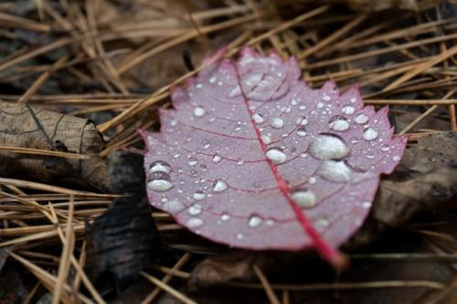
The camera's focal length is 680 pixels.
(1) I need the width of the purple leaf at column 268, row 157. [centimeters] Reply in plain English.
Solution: I'd say 4.8cm.
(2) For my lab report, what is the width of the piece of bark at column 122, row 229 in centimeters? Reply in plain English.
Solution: 1.4cm, roughly.
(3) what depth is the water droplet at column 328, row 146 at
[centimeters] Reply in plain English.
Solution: About 13.4cm.
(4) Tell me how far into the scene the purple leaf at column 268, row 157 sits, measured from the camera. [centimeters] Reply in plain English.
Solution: Maybe 13.4cm.
